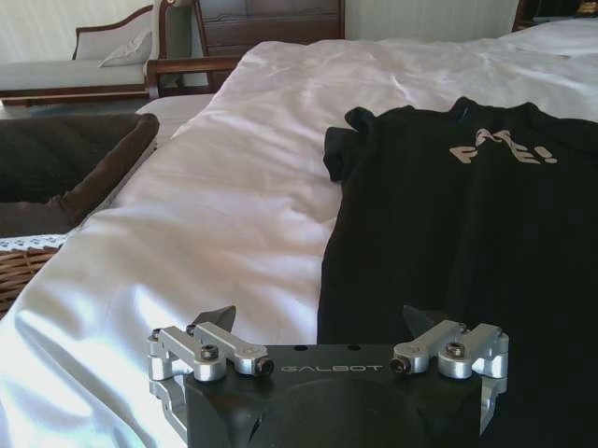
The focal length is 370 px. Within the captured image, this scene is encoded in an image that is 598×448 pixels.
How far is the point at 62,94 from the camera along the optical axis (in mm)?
2779

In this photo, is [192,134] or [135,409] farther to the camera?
[192,134]

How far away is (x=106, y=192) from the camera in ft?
1.363

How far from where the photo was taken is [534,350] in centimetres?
24.3

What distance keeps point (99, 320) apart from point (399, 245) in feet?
0.789

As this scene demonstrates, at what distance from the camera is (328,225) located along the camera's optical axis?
0.358 metres

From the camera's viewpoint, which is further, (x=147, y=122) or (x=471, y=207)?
(x=147, y=122)

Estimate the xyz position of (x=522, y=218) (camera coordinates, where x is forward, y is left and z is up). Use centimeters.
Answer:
(35.0, -21.3, 1.0)

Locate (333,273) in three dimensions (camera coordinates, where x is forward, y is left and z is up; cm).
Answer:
(30.0, -2.6, -3.6)

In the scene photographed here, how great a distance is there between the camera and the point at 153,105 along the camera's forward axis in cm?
151.7

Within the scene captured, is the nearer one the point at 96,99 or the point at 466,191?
the point at 466,191

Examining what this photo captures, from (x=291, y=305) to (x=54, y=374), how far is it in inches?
5.95

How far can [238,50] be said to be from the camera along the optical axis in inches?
112.90

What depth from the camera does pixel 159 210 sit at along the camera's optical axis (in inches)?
14.25

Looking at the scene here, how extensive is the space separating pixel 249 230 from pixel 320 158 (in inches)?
8.39

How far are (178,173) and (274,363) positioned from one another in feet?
1.167

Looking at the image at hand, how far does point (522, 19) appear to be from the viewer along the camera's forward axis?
3073 millimetres
